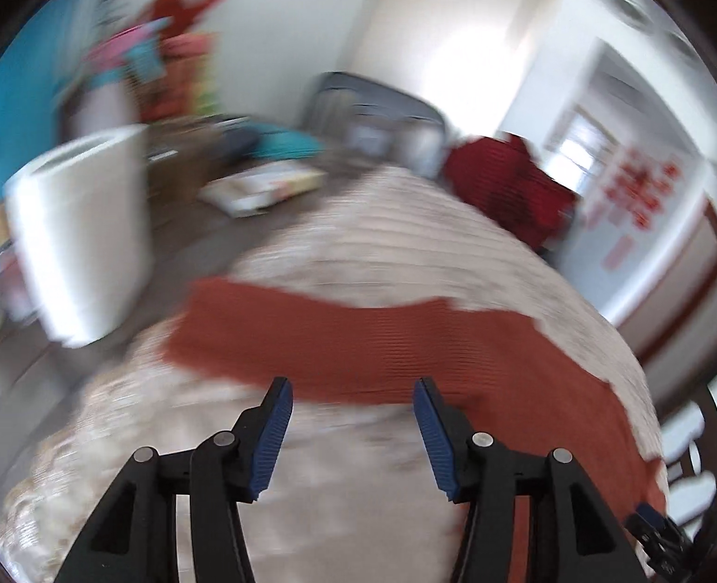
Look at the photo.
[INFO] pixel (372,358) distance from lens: 18.6 cm
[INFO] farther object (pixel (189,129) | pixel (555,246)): Pixel (555,246)
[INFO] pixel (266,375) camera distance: 15.1 cm
